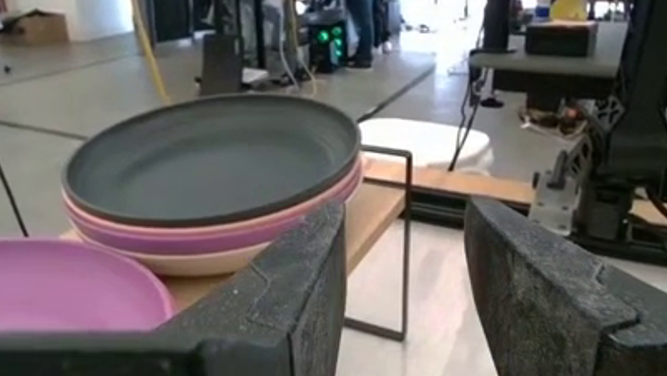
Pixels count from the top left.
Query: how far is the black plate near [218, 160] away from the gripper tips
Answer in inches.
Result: Around 12.0 in.
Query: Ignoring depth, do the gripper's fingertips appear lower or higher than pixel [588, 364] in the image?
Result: Higher.
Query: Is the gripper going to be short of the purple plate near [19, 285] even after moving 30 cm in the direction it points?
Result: No.
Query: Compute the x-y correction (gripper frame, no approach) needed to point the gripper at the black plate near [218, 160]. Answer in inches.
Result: 4.5 in left, 3.8 in down.
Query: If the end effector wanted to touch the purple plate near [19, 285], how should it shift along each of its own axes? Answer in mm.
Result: 186 mm left, 112 mm down, 136 mm forward.
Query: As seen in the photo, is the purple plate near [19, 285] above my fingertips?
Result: No.
